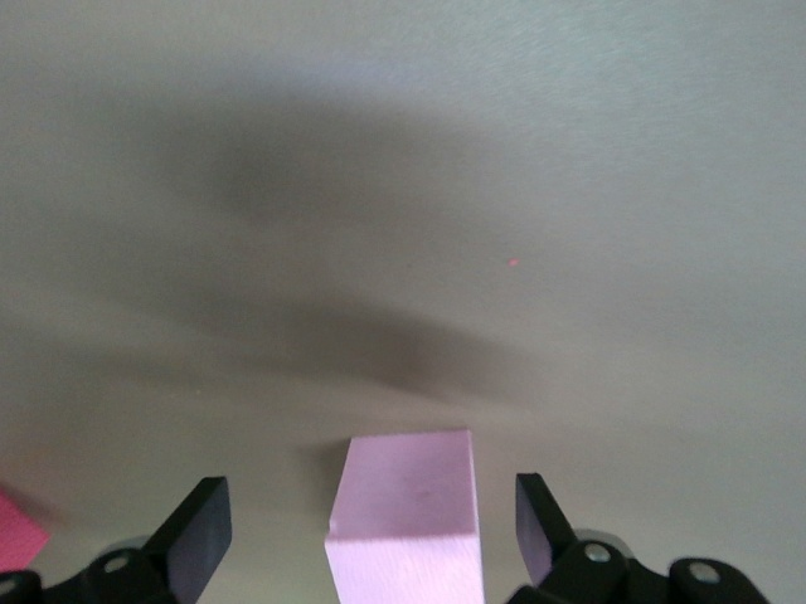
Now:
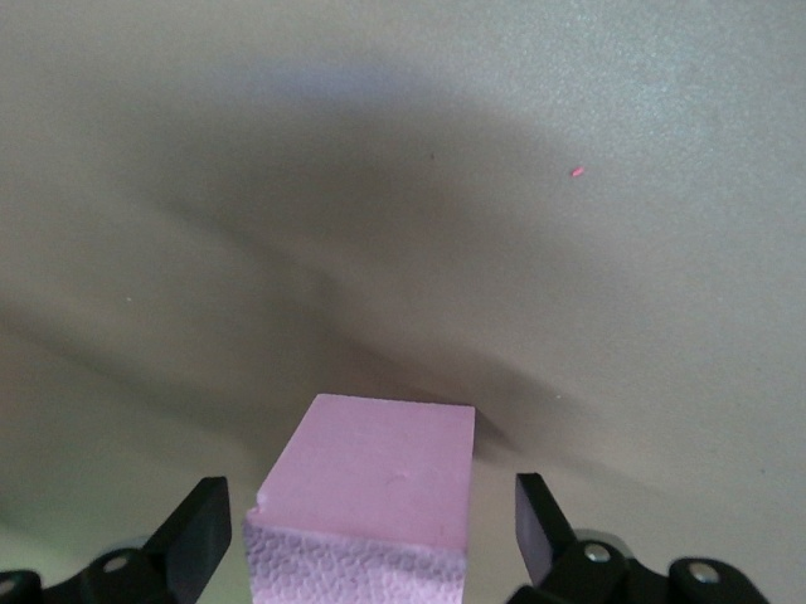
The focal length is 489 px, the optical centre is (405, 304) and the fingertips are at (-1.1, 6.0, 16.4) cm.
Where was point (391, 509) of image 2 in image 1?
[421, 517]
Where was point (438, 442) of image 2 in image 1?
[448, 462]
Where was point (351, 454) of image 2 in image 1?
[391, 484]
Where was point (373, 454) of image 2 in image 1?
[406, 481]
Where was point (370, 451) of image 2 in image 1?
[403, 478]
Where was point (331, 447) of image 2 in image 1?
[375, 480]
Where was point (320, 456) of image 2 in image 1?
[365, 486]
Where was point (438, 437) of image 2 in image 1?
[448, 458]
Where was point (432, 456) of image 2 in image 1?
[447, 474]
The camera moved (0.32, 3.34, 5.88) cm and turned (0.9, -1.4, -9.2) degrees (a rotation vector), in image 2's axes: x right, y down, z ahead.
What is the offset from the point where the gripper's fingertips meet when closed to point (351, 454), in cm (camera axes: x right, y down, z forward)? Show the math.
In image 1: (391, 484)
Lens distortion: small
Corrected for the turn = (391, 484) rotated by (-0.9, 1.4, 9.2) degrees = (374, 489)
Shift in y = 489 - 454 = 35 px
Pixels from centre = 489 - 304 = 185 px
Depth = (focal length * move down - pixels from centre * move ahead) / shift = (489 * 3.34 - 185 * 5.88) / 35 = (1633.26 - 1087.8) / 35 = 545.46 / 35 = 15.6 cm
Right of the camera = (x - centre x) * depth / focal length = (351 - 405) * 15.6 / 489 = -1.7 cm
Down from the camera = (y - centre y) * depth / focal length = (454 - 304) * 15.6 / 489 = 4.8 cm
From the fingertips = (right, down, depth) - fingertips = (-1.7, 4.8, 15.6) - (-1.1, 6.0, 16.4) = (-0.6, -1.2, -0.8) cm
Between the fingers? maybe
